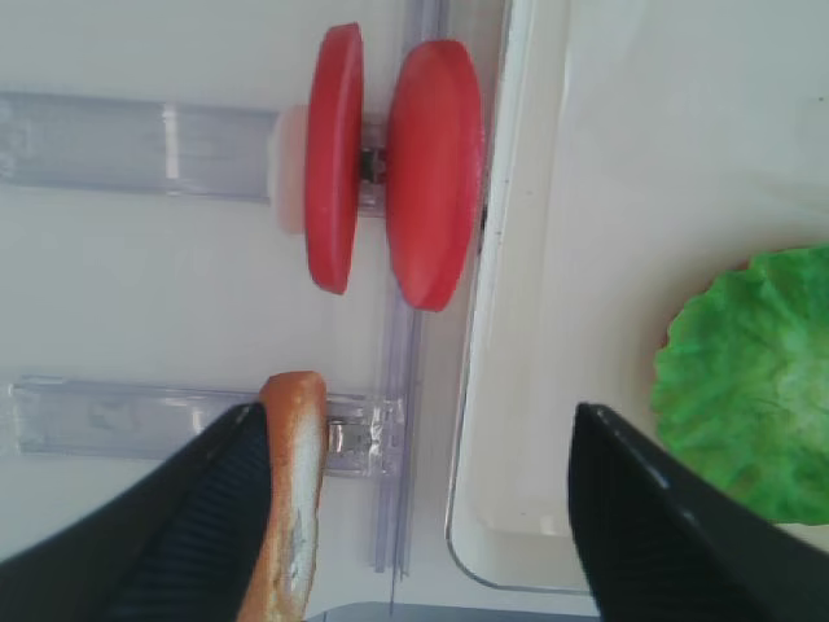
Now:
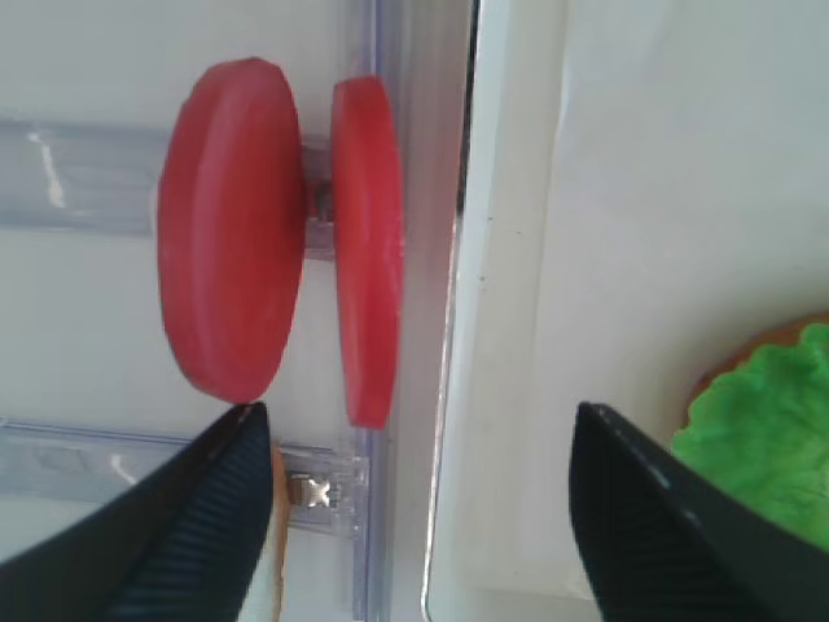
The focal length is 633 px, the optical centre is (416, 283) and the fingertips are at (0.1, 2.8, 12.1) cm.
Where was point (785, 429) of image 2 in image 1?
[744, 345]
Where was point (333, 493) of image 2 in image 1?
[365, 437]
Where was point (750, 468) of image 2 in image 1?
[719, 382]
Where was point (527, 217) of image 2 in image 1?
[537, 178]
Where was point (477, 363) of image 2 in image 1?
[496, 310]
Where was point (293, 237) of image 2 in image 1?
[355, 196]
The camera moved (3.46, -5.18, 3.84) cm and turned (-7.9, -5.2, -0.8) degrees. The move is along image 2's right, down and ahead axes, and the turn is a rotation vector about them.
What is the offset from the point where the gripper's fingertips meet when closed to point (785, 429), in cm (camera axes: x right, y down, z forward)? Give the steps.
Match in image 1: (744, 345)
Lens distortion: small
Corrected for the turn = (744, 345) rotated by (7.9, 5.2, 0.8) degrees = (819, 264)
Disparity in y = 264 - 429 = -165 px
Pixels from centre = 264 - 283 = -19 px
Depth = (focal length × move down - pixels from centre × move ahead) / disparity = (633 × (-5.18) - (-19) × 3.84) / (-165) = (-3278.94 - (-72.96)) / (-165) = -3205.98 / (-165) = 19.4 cm
Right of the camera ≈ 11.1 cm
Down from the camera ≈ 4.4 cm
From the fingertips = (right, down, depth) - fingertips = (11.1, 4.4, 19.4) - (0.1, 2.8, 12.1) = (11.0, 1.6, 7.3) cm
Is that point where the fingertips would close? no
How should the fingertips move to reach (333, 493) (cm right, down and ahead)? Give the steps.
Match in image 1: (365, 437)
Lens distortion: small
Corrected for the turn = (365, 437) rotated by (7.9, 5.2, 0.8) degrees = (422, 346)
Disparity in y = 346 - 493 = -147 px
Pixels from centre = 346 - 283 = 63 px
Depth = (focal length × move down - pixels from centre × move ahead) / disparity = (633 × (-5.18) - 63 × 3.84) / (-147) = (-3278.94 - 241.92) / (-147) = -3520.86 / (-147) = 24.0 cm
Right of the camera = (x - centre x) × depth / focal length = (333 - 416) × 24.0 / 633 = -3.1 cm
Down from the camera = (y - centre y) × depth / focal length = (493 - 283) × 24.0 / 633 = 8.0 cm
From the fingertips = (right, down, depth) - fingertips = (-3.1, 8.0, 24.0) - (0.1, 2.8, 12.1) = (-3.2, 5.2, 11.9) cm
Is that point where the fingertips would close? no
